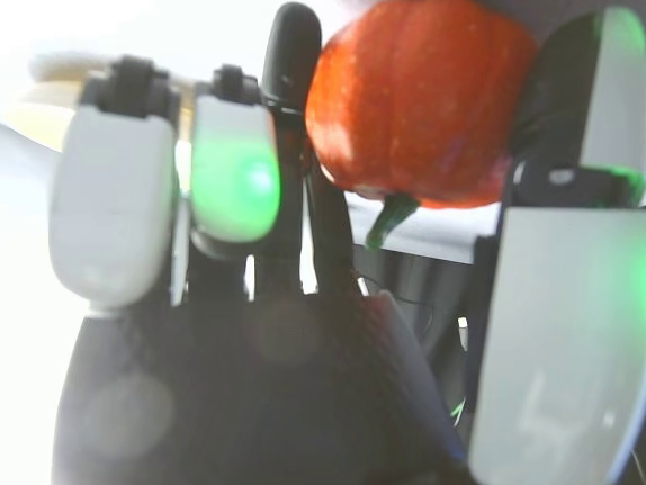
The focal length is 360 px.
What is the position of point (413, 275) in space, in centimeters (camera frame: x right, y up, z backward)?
(25.2, -9.1, -98.8)

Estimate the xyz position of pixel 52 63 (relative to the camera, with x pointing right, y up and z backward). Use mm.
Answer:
(-148, 98, -194)

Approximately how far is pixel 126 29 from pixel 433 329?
36.20 inches

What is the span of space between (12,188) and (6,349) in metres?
0.17

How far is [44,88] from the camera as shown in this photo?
19.3cm

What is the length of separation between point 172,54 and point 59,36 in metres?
0.06

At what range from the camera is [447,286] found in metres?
0.94

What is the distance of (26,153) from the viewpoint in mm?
371

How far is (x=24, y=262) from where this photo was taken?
384 millimetres

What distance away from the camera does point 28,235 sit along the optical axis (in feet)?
1.26

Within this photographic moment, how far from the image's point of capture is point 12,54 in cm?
19.3

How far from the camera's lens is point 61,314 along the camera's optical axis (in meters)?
0.42

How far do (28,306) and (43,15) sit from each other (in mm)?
360

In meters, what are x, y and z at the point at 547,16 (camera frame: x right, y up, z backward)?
(0.064, 0.065, -0.098)

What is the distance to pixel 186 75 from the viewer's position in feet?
0.59

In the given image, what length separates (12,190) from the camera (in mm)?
367
